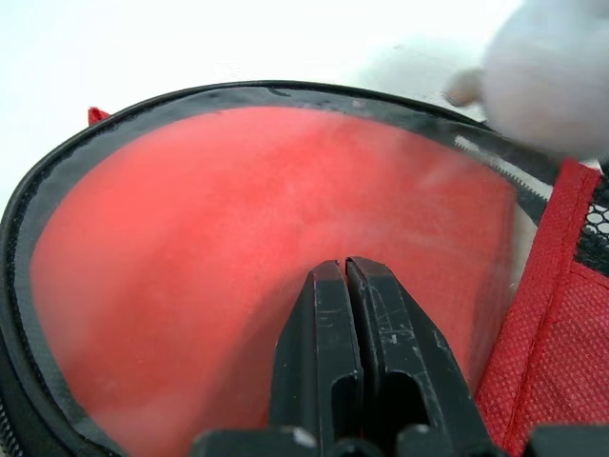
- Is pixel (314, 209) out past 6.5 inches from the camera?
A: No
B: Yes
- A
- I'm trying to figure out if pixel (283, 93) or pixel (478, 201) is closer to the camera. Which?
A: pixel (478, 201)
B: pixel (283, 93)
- A
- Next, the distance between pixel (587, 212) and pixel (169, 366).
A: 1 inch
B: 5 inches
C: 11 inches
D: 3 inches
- B
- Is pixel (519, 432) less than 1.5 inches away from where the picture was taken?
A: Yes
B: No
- B
